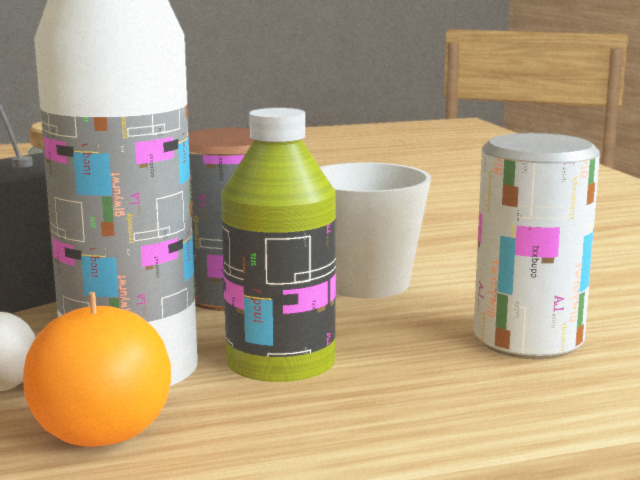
### Estimate, in the real 3D scene, the distance from the cup at x=376, y=226 to the bottle at x=279, y=255. A rough figure will do.
approx 5 inches

### What's the distance from my viewpoint to the bottle at x=279, y=255? A rough figure will do.
Roughly 21 inches.

### How far is the can at x=535, y=243 from the spot at pixel x=46, y=434? A rough figure will do.
roughly 11 inches

### How far away does the can at x=535, y=243 sit from the point where this was shot? A rough figure will do.
That's 22 inches.

### Distance of the cup at x=376, y=226 from camera < 20 inches?
No.

### What distance is there between the spot at pixel x=103, y=199 and the spot at pixel x=70, y=392? A rough figure will do.
It's about 4 inches.

